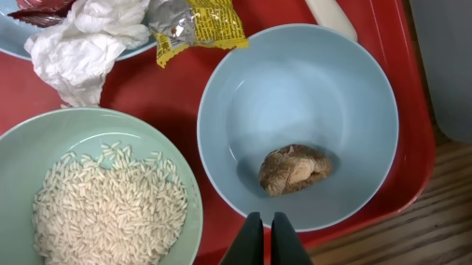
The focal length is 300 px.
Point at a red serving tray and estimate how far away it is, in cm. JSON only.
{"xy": [150, 91], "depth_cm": 20.5}
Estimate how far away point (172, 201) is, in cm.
19.9
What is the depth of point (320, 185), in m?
0.210
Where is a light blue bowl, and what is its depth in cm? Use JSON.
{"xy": [299, 90], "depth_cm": 22.0}
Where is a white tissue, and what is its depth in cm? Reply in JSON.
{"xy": [76, 48], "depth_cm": 16.5}
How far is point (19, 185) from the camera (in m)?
0.175
